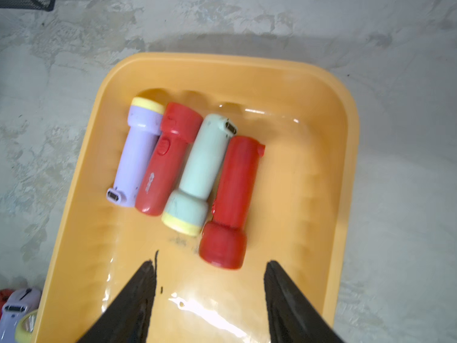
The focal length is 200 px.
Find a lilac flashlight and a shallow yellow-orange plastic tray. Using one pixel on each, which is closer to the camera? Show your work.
Lilac flashlight: at (145, 111), depth ≈ 23.8 cm
Shallow yellow-orange plastic tray: at (286, 104), depth ≈ 21.5 cm
Compare the depths: 21.5 < 23.8
Closer: shallow yellow-orange plastic tray
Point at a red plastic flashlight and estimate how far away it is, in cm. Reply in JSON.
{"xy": [222, 246], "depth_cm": 19.3}
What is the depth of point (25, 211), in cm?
32.7
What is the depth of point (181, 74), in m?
0.226
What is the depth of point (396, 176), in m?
0.200
